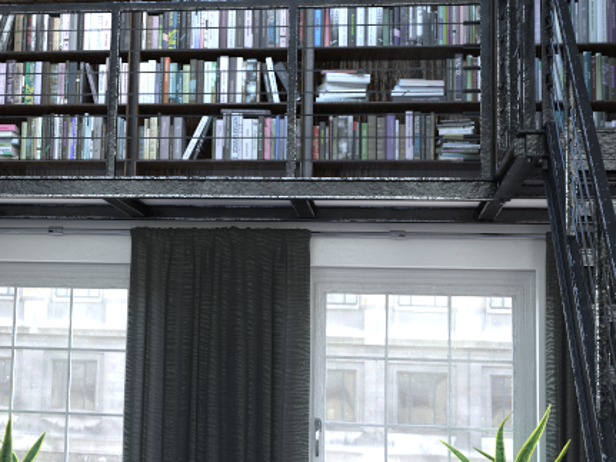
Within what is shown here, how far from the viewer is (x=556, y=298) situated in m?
6.41

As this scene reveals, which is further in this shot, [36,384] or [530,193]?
[36,384]

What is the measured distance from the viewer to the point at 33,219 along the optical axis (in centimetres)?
673

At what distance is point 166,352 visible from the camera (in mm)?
6481

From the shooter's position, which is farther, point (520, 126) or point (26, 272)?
point (26, 272)

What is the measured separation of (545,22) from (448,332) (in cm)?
245

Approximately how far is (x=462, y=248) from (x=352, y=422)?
1063 mm

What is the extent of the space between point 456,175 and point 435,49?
654 mm

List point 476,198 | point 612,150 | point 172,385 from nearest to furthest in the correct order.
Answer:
1. point 612,150
2. point 476,198
3. point 172,385

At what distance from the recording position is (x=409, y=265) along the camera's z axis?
658 centimetres

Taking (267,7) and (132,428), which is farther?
(132,428)

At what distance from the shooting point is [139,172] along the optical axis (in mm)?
6529

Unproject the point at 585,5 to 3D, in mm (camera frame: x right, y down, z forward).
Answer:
(1348, -1110, 6399)

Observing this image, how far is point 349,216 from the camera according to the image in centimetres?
658

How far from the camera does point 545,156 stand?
14.8 feet

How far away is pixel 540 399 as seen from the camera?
6477mm

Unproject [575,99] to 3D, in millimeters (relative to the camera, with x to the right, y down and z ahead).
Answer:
(766, -382, 3777)

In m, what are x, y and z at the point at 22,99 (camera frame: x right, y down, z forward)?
(-1.50, -0.69, 6.54)

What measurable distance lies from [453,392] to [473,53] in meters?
1.73

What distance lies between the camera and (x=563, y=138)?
13.5 ft

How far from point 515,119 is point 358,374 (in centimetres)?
203

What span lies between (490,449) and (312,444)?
0.90 meters

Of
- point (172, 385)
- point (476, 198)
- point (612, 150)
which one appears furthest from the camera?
point (172, 385)
